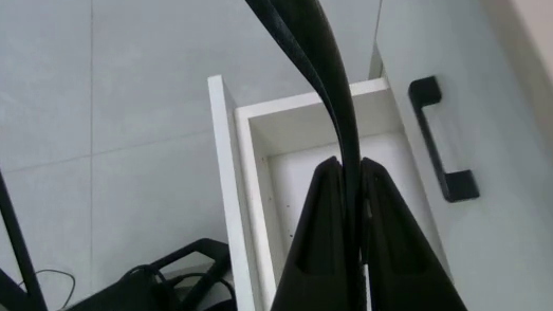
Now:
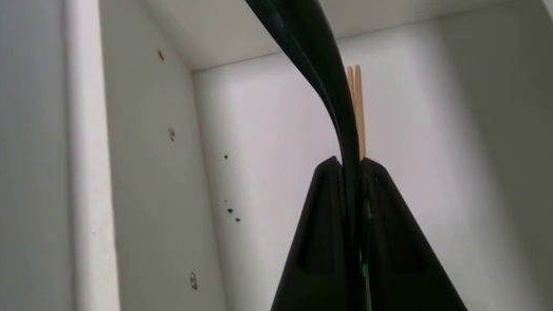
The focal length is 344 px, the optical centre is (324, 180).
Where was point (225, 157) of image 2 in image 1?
[288, 206]
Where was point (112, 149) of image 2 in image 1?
[262, 213]
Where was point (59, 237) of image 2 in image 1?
[252, 247]
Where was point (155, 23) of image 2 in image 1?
[259, 143]
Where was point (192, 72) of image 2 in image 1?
[268, 157]
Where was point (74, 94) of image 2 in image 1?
[248, 192]
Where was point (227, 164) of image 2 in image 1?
[289, 210]
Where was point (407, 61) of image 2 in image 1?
[385, 155]
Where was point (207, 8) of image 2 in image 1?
[284, 135]
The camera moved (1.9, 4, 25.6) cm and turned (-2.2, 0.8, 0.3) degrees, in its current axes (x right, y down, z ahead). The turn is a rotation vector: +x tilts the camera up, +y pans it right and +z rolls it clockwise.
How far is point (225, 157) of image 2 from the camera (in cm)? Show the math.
Same point in image 1: (288, 206)
Lens distortion: small
With the camera's turn undone = (288, 206) rotated by (2.2, -0.8, -0.3) degrees = (283, 193)
Parallax in x = 283 − 225 = 58 px
Pixels from centre = 283 − 324 = -41 px
Depth = (focal length × move right − pixels from centre × move ahead) / parallax = (344 × 1.9 − (-41) × 25.6) / 58 = (653.6 − (-1049.6)) / 58 = 1703.2 / 58 = 29.4 cm
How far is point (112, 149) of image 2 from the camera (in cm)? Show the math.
Same point in image 1: (262, 213)
Lens distortion: small
With the camera's turn undone = (262, 213) rotated by (2.2, -0.8, -0.3) degrees = (257, 200)
Parallax in x = 257 − 112 = 145 px
Pixels from centre = 257 − 324 = -67 px
Depth = (focal length × move right − pixels from centre × move ahead) / parallax = (344 × 1.9 − (-67) × 25.6) / 145 = (653.6 − (-1715.2)) / 145 = 2368.8 / 145 = 16.3 cm
